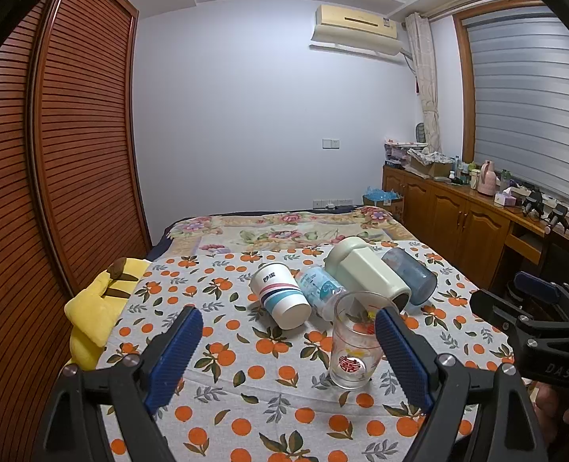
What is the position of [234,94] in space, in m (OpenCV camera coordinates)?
(-0.455, -1.238, 1.919)

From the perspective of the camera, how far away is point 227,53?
175.0 cm

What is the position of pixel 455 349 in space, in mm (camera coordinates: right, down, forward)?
(249, 168, 257)

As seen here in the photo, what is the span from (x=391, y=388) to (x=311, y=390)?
3.82 inches

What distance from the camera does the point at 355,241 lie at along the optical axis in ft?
1.276

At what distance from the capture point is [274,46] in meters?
1.784

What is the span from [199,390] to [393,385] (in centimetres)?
23.0

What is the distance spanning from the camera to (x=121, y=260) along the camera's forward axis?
0.600 metres

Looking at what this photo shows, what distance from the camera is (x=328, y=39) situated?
1717 mm

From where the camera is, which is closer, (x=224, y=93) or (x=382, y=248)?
(x=382, y=248)

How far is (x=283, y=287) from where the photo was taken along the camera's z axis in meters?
0.331

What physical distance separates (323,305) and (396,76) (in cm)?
271.0

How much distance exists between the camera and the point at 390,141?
89.39 inches

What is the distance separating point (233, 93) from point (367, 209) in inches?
60.41

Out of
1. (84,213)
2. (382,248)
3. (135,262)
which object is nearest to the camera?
(382,248)

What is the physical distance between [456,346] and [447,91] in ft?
7.869

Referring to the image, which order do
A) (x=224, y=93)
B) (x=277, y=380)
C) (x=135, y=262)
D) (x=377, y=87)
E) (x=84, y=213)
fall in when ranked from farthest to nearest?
(x=377, y=87), (x=224, y=93), (x=84, y=213), (x=135, y=262), (x=277, y=380)

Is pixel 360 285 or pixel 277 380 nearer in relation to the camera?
pixel 277 380

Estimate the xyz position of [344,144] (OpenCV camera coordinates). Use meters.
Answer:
(0.591, -0.856, 2.254)

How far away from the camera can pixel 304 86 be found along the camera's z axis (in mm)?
1983

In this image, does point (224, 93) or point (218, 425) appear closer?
point (218, 425)

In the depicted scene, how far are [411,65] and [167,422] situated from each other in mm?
3128

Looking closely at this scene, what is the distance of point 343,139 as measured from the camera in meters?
2.231
